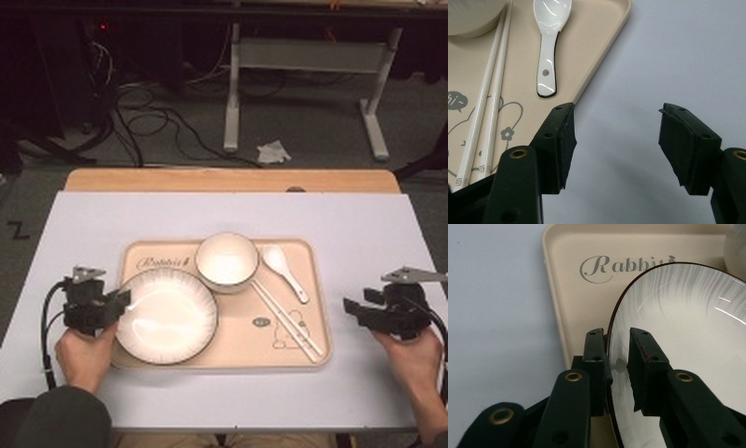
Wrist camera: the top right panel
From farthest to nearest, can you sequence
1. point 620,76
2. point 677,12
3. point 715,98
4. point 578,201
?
point 677,12 → point 620,76 → point 715,98 → point 578,201

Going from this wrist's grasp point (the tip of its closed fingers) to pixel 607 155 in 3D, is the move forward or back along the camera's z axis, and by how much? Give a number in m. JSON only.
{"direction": "forward", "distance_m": 0.035}

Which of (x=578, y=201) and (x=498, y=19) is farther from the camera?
(x=498, y=19)

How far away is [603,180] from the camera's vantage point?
139mm

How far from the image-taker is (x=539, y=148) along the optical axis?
74 millimetres

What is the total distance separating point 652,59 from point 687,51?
0.104ft

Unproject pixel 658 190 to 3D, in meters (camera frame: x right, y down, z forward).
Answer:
(0.041, 0.051, 0.131)

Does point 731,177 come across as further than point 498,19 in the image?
No

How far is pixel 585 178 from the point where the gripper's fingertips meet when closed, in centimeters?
5.1

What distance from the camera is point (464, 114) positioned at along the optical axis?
17.9 centimetres

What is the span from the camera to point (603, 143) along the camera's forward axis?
0.498ft

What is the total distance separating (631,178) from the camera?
137 millimetres

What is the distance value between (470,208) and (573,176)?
84 millimetres

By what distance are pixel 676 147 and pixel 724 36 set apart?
154 millimetres

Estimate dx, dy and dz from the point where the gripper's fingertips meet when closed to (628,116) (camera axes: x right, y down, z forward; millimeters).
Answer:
(15, -5, 47)

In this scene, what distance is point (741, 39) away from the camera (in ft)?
0.59

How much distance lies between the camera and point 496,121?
6.67 inches

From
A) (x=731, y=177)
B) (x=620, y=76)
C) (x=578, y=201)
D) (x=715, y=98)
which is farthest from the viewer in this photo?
(x=620, y=76)

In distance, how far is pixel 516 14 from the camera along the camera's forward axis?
9.39 inches

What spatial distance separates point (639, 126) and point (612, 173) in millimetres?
40

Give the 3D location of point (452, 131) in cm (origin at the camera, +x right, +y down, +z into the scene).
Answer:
(-12.3, 1.7, 17.2)

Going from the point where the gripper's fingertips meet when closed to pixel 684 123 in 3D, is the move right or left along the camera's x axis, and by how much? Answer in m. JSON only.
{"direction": "right", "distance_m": 0.025}

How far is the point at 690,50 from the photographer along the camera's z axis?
0.595 feet

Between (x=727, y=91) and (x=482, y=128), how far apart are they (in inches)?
7.89

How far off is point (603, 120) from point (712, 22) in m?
0.15

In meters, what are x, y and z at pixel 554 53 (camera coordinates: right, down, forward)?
(-0.039, -0.053, 0.185)

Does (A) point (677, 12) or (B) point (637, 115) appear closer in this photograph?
(B) point (637, 115)
